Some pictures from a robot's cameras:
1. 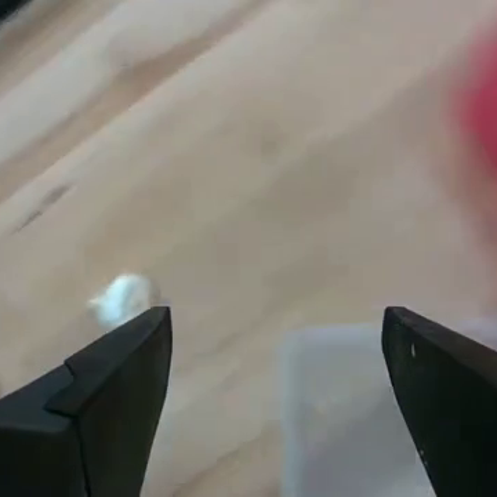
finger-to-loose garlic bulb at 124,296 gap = 18.9 cm
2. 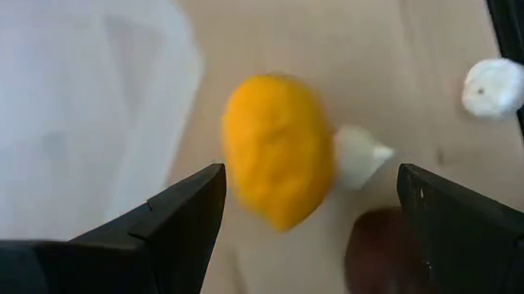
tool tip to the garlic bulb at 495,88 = 11.7 cm
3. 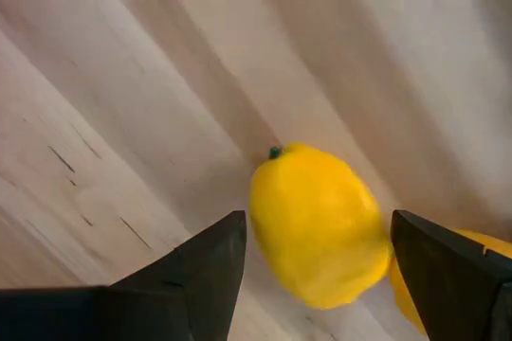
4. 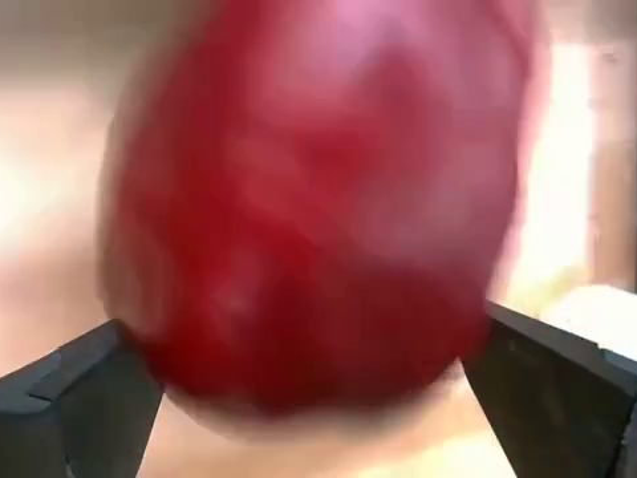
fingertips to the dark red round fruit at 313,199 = 4.8 cm
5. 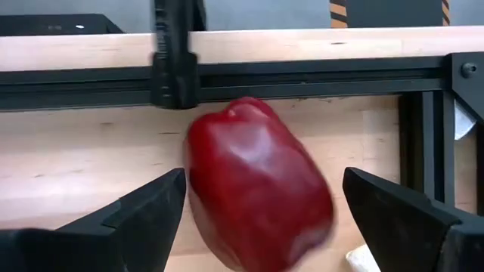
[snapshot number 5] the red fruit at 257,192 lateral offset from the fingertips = left 0.6 cm
